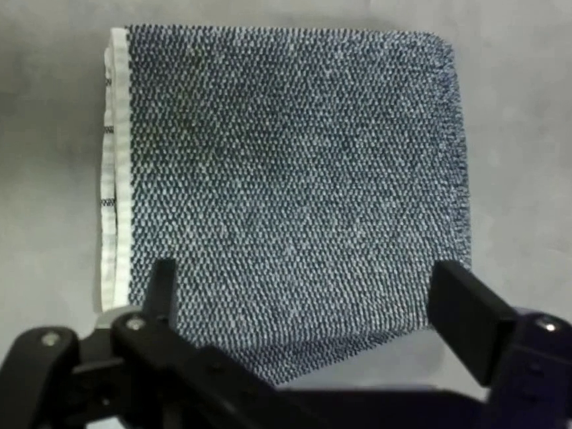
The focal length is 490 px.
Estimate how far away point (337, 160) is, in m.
0.275
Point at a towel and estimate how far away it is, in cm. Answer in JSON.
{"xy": [285, 179], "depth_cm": 26.6}
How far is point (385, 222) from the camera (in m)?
0.286
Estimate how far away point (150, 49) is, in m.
0.243
